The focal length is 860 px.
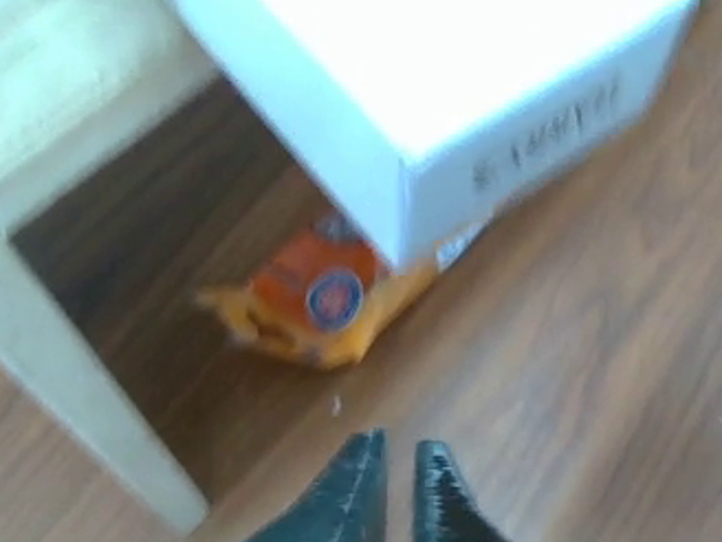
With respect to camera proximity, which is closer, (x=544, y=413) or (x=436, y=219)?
(x=436, y=219)

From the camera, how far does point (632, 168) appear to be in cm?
41.0

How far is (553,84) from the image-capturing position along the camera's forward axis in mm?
120

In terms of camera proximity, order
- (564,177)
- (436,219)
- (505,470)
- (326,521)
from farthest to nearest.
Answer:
(564,177) > (505,470) > (436,219) > (326,521)

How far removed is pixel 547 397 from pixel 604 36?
0.251 metres

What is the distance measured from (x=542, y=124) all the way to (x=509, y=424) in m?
0.240

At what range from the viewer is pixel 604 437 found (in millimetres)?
344

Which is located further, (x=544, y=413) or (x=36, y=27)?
(x=544, y=413)

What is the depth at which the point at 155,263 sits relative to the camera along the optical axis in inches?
15.45

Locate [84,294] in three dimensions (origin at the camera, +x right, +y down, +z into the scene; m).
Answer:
(-0.119, 0.011, 0.386)

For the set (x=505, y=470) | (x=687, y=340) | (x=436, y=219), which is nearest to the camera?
(x=436, y=219)

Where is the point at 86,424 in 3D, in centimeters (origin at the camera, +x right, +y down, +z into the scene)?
(-7.1, 4.0, 22.8)

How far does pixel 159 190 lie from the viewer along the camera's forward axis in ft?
1.351

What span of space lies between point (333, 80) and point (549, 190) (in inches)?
11.82

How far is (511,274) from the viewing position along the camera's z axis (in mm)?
383

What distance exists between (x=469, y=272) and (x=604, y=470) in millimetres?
105

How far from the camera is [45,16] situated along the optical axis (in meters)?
0.168

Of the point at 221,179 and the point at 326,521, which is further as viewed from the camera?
the point at 221,179

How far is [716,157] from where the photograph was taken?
411 millimetres

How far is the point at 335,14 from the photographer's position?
4.83 inches

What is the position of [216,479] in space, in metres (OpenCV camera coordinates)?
(-0.056, 0.082, 0.342)

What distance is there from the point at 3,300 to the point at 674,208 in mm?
315

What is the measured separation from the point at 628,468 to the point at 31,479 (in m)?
0.237
